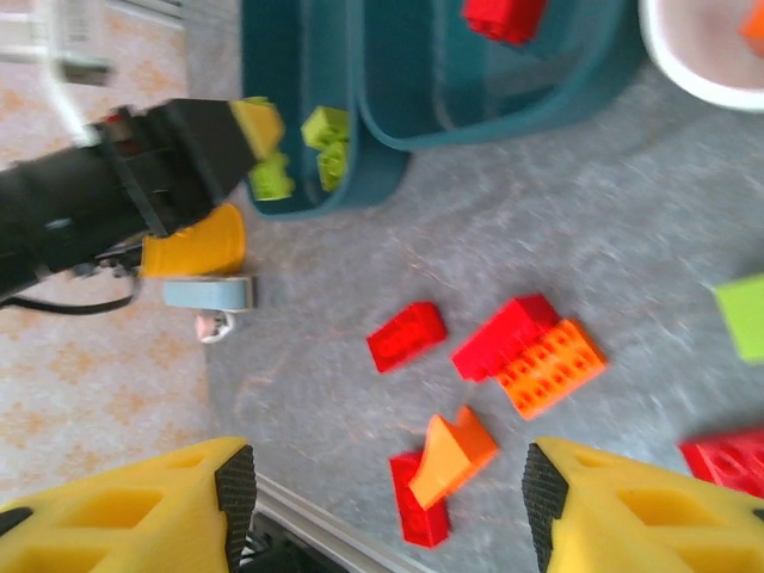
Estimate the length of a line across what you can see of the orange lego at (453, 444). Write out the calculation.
True span ≈ 6.9 cm
Edge pixels: (409, 483), (481, 422)
Span in pixels = sqrt((481 - 409)^2 + (483 - 422)^2) = 94 px
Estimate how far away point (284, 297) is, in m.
0.509
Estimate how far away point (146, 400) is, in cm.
70.2
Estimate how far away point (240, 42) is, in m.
0.411
